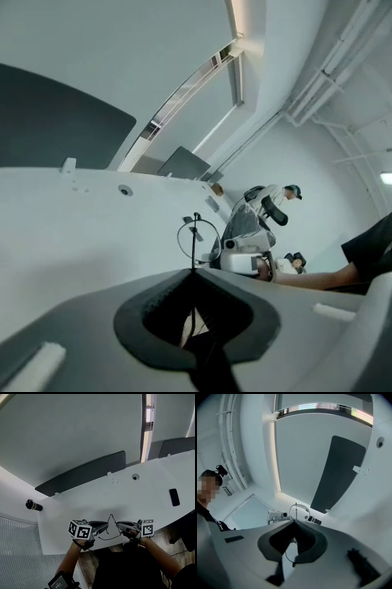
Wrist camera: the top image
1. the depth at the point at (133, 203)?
About 518 millimeters.
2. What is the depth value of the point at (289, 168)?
About 2348 millimeters.
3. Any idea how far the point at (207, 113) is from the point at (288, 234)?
About 2638 millimeters.
